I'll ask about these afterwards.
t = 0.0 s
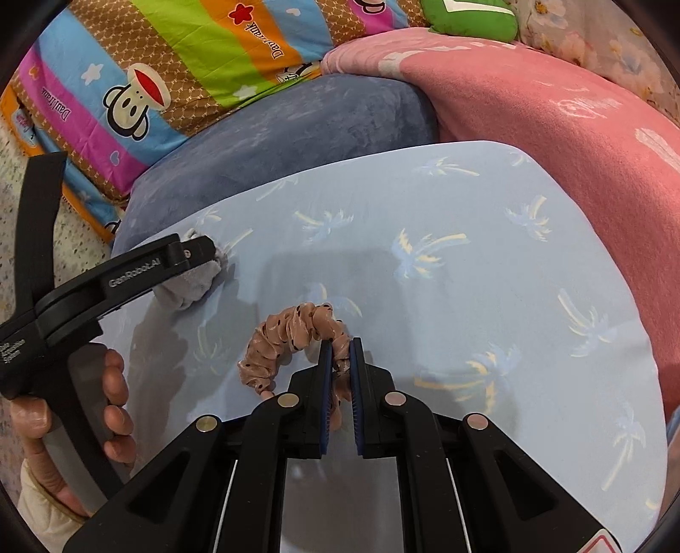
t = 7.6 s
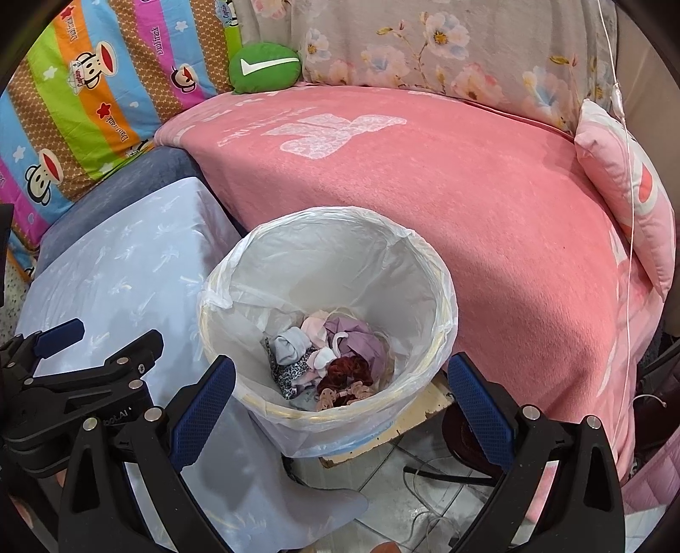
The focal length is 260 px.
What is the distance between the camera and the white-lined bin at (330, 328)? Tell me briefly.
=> It's 419 mm away.
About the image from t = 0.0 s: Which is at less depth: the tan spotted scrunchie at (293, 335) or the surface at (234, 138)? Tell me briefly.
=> It looks like the tan spotted scrunchie at (293, 335) is nearer.
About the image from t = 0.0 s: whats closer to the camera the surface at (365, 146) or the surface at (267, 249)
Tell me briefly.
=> I'd say the surface at (267, 249).
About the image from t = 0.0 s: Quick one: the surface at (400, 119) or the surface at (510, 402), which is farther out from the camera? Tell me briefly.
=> The surface at (400, 119).
